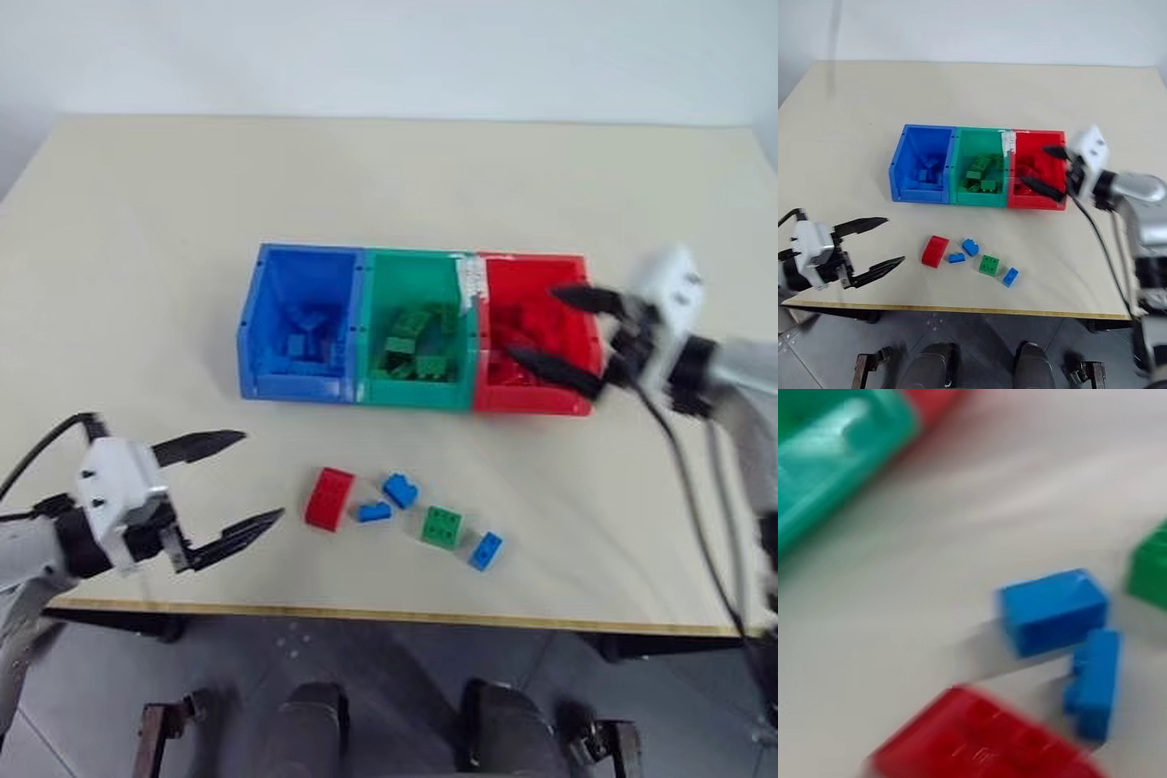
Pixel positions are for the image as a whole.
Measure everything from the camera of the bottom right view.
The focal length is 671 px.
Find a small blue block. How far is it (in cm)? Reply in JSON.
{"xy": [1093, 685], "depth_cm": 18.9}
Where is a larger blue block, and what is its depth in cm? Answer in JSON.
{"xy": [1055, 613], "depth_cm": 21.2}
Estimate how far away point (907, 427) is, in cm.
28.2
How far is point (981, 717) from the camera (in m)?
0.171
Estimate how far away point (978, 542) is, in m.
0.258
